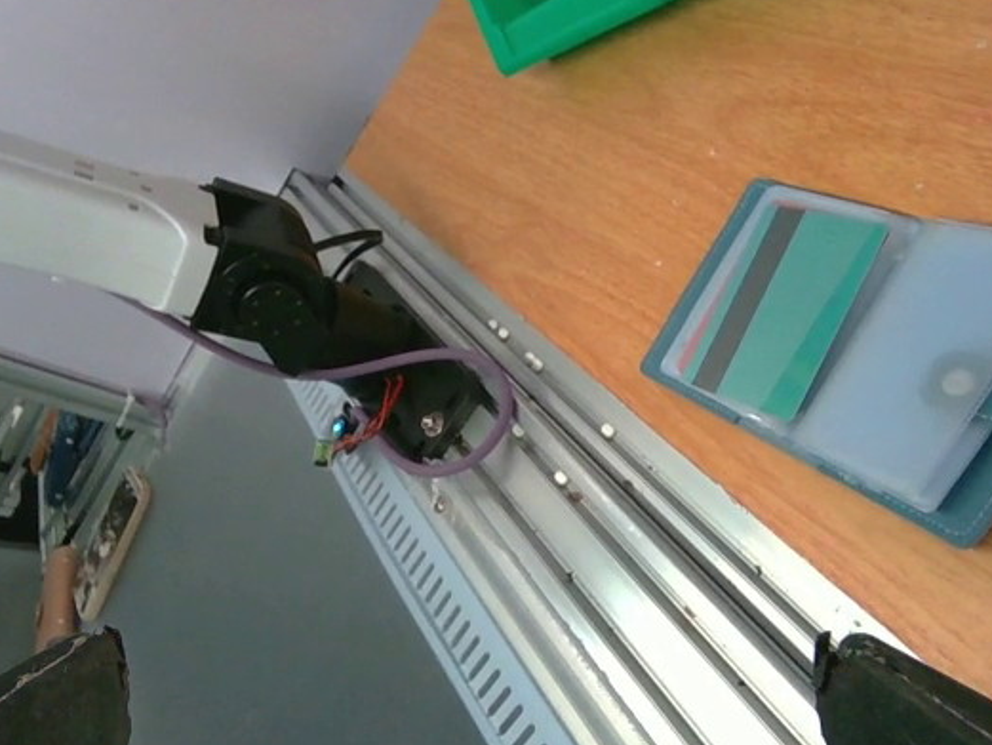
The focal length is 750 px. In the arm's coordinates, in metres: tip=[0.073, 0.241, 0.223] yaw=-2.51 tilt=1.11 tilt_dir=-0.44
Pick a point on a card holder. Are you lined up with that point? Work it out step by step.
Card holder: pixel (941, 383)
Spot straight below the gripper: (948, 730)
Offset right in the image ≈ 0.030 m
Offset up in the image ≈ 0.105 m
Image right, in the arm's axes = (cos(yaw), sin(yaw)) = (cos(-2.51), sin(-2.51)) = (-0.807, -0.590)
Image up, in the arm's axes = (-sin(yaw), cos(yaw)) = (0.590, -0.807)
Move = offset right · image right + offset up · image up = 0.030 · (-0.807, -0.590) + 0.105 · (0.590, -0.807) = (0.038, -0.102) m
Target = tip + move = (0.073, 0.241) + (0.038, -0.102) = (0.111, 0.139) m
Length of the move = √(0.038² + (-0.102)²) = 0.109 m
Lined up (within 0.02 m)? 0.109 ≥ 0.02, so no
